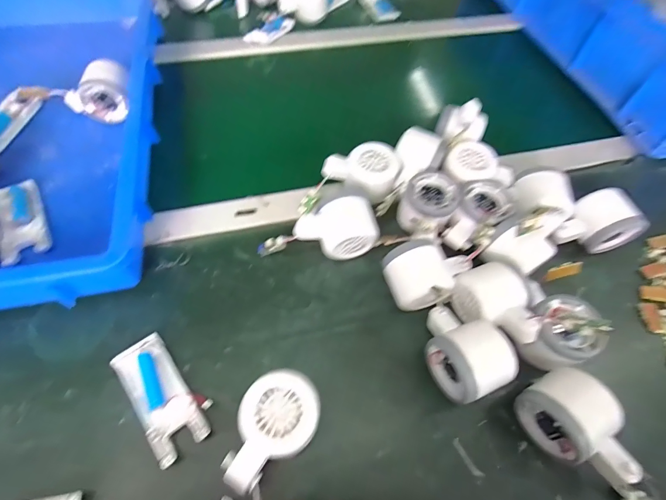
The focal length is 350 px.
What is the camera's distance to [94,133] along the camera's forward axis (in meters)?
0.451

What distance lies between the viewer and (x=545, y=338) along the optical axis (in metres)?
0.304

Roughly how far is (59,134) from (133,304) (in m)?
0.264

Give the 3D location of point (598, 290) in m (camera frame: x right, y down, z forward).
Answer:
(0.292, 0.044, 0.383)

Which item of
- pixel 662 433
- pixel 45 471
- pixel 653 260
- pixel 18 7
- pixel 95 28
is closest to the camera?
pixel 45 471

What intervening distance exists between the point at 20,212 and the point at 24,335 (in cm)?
13.5

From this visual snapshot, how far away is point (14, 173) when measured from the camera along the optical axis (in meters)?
0.405

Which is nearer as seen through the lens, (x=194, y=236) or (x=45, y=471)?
(x=45, y=471)

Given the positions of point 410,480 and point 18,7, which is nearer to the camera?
point 410,480

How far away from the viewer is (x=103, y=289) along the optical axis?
1.087ft

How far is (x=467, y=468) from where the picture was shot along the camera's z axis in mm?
293

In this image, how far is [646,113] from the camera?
47.6 cm

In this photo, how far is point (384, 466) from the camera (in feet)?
0.962

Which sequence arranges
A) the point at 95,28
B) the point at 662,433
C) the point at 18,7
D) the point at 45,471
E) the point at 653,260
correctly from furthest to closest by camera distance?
1. the point at 95,28
2. the point at 18,7
3. the point at 653,260
4. the point at 662,433
5. the point at 45,471

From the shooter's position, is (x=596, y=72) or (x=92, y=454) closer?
(x=92, y=454)

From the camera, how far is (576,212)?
39.1 centimetres

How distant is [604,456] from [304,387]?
0.234 metres

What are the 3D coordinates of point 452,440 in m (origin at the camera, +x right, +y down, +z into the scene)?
(0.104, 0.165, 0.302)

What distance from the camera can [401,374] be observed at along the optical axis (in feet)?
1.076

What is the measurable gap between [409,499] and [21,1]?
0.768 metres

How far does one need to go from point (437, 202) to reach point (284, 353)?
0.732ft

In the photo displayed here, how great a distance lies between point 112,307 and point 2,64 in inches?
17.71

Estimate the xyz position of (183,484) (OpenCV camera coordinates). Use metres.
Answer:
(-0.121, 0.189, 0.281)
